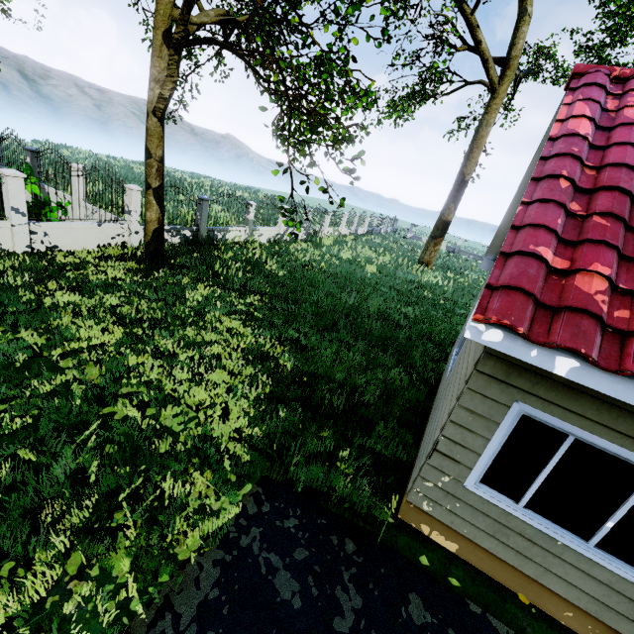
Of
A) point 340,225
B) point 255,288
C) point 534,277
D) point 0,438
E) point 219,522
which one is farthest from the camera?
point 340,225

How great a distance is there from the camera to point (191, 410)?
5.89m

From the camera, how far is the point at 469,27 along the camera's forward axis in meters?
17.3

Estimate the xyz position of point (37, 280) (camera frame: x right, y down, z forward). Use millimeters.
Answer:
(-6866, -887, 7777)

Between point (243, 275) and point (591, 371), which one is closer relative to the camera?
point (591, 371)

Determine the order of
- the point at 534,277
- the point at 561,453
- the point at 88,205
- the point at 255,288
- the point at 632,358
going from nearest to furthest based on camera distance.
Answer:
1. the point at 632,358
2. the point at 534,277
3. the point at 561,453
4. the point at 255,288
5. the point at 88,205

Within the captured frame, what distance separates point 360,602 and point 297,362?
175 inches

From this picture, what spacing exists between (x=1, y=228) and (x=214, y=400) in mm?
8284

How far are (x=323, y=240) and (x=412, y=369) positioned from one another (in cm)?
1649

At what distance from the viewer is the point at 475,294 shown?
2102 cm

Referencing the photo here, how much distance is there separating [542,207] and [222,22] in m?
9.59

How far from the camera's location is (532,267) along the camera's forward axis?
3.17 m

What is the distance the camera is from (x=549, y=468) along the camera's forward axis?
3598 mm

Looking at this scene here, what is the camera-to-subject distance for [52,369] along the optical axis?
5785mm

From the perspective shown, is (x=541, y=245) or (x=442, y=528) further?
(x=442, y=528)

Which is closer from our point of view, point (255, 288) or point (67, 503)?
point (67, 503)

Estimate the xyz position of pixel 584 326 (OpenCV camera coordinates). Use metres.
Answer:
(2.38, 0.08, 2.81)

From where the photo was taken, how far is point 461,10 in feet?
55.5

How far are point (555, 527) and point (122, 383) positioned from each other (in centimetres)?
647

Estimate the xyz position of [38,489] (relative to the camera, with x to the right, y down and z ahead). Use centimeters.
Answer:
(-336, 208, 382)

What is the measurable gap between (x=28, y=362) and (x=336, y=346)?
6.49 m

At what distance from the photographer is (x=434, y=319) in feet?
41.7

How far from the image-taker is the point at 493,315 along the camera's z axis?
2.99 meters
